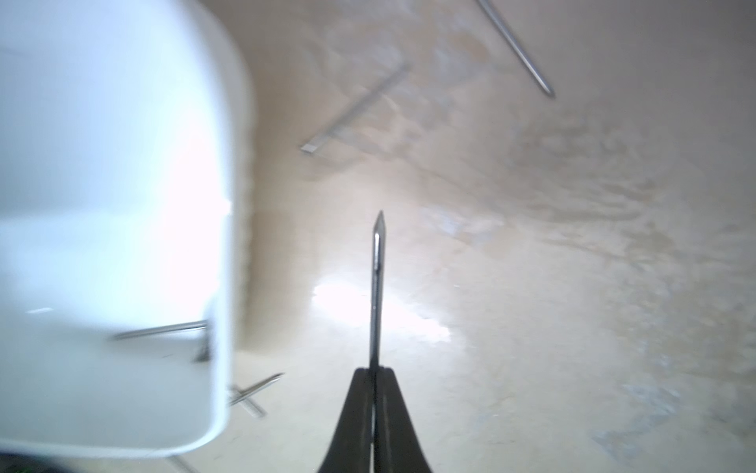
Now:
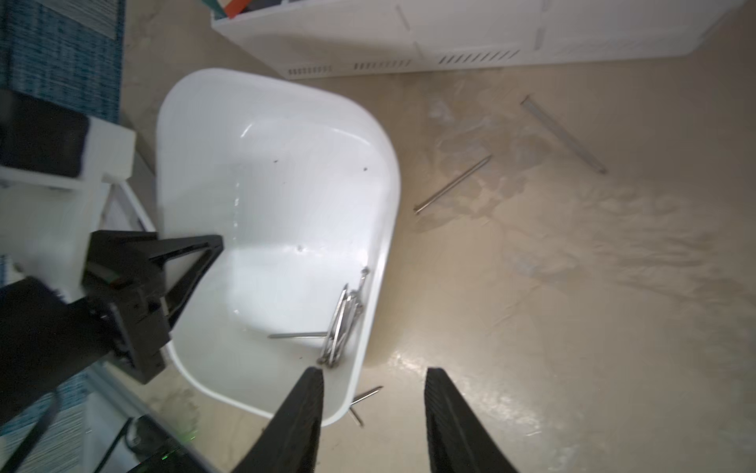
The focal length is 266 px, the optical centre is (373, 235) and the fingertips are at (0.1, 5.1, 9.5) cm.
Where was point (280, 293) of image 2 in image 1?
[101, 276]
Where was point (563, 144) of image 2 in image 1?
[504, 48]
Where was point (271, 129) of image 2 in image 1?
out of view
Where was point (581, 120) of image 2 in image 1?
[531, 8]
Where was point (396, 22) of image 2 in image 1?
out of view
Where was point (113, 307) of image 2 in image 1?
out of view
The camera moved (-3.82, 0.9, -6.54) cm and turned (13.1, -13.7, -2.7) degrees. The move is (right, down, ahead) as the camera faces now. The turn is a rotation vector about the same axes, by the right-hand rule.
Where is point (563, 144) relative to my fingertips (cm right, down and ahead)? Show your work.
Match in image 1: (504, 48)
Lens distortion: small
Corrected for the turn = (504, 48) rotated by (-13.1, 13.7, 2.7) degrees = (579, 114)
Parallax in y = 114 - 144 = -30 px
Pixels from centre = 114 - 235 = -121 px
Depth = (focal length * move down - pixels from centre * move ahead) / parallax = (266 * 0.9 - (-121) * (-6.54)) / (-30) = (239.4 - 791.34) / (-30) = -551.94 / (-30) = 18.4 cm
Right of the camera ≈ 13.2 cm
Down from the camera ≈ -5.9 cm
Offset = (right, down, depth) - fingertips = (13.2, -5.9, 18.4) - (0.1, 5.1, 9.5) = (13.1, -11.0, 8.9) cm
Between the fingers? no
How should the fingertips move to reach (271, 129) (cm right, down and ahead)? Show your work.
Match in image 1: out of view, so can't triangulate
Depth ≈ 23.0 cm
Right of the camera ≈ -8.8 cm
Down from the camera ≈ -8.5 cm
Offset = (right, down, depth) - fingertips = (-8.8, -8.5, 23.0) - (0.1, 5.1, 9.5) = (-8.9, -13.6, 13.5) cm
Between the fingers? no
